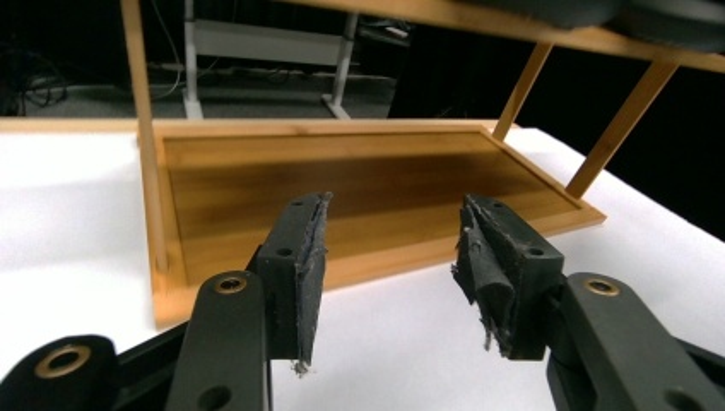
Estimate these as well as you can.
the spot at pixel 452,124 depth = 55.4 cm
sensor-to-spot at pixel 65,149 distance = 31.8 cm
foreground pick, the spot at pixel 100,214 vs the spot at pixel 141,120 = the spot at pixel 141,120
depth excess of the spot at pixel 672,160 over the spot at pixel 349,249 = 66.1 cm
the spot at pixel 43,339 depth (from camera) = 19.4 cm
